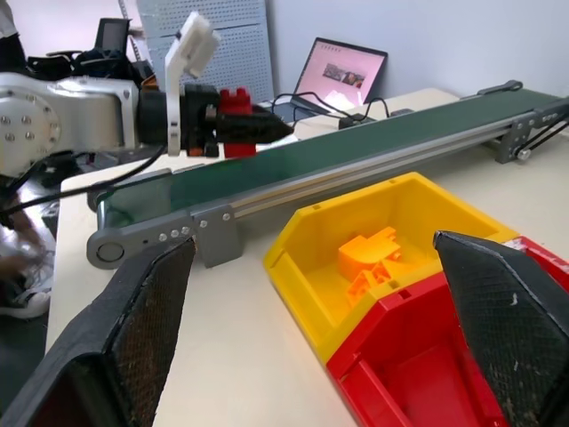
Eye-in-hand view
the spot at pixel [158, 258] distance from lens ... 8.0 cm
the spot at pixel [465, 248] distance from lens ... 8.8 cm
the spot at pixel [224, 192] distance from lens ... 35.8 cm
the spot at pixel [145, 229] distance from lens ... 31.8 cm
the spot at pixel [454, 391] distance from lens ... 24.0 cm
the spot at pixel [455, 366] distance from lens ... 25.4 cm
